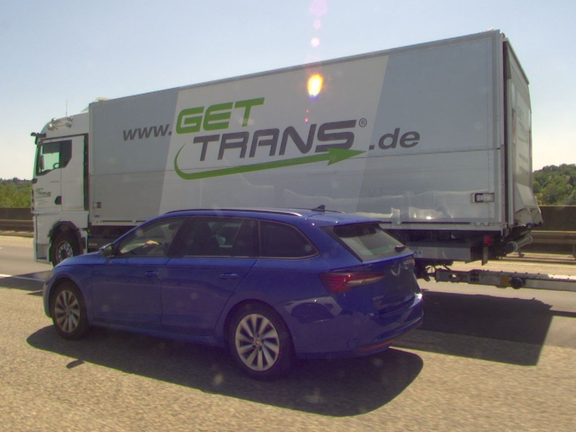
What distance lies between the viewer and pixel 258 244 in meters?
4.59

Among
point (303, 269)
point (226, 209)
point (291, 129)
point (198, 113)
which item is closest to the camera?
point (303, 269)

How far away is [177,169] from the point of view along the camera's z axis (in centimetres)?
929

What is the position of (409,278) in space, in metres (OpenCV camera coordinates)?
(1.10, 0.54, 4.52)

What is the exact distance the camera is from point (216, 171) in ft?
28.7

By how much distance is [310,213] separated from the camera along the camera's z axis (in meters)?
4.61

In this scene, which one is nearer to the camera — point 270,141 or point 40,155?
point 270,141

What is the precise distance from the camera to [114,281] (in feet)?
17.2

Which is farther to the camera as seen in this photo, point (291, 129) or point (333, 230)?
point (291, 129)

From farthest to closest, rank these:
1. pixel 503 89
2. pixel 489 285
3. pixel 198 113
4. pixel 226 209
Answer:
pixel 198 113 > pixel 489 285 > pixel 503 89 > pixel 226 209

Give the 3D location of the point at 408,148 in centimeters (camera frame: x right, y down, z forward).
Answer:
(168, -92, 694)

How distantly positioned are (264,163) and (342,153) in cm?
142

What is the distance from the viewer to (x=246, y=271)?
14.4 feet

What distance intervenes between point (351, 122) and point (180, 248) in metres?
3.58

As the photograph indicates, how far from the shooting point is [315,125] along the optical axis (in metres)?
7.70

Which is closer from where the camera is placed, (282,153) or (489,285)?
(489,285)

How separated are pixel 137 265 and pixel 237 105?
4130 mm

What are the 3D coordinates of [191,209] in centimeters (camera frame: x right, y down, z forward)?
(-99, -7, 510)

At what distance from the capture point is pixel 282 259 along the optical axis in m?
4.25

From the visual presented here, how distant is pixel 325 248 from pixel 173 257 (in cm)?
158

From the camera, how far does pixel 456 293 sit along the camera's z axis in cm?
860

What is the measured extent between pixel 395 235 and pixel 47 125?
31.7 feet

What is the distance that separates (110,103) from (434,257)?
23.4ft
